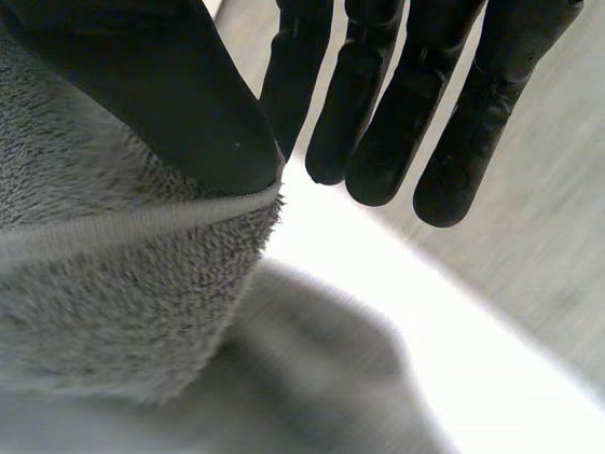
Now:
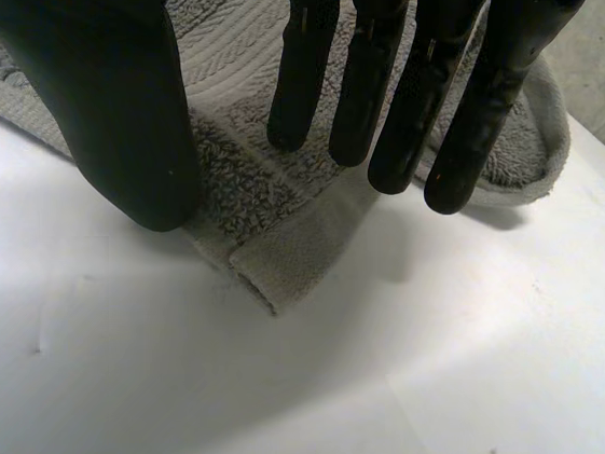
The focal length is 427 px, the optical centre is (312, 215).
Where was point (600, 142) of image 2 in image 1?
[412, 251]
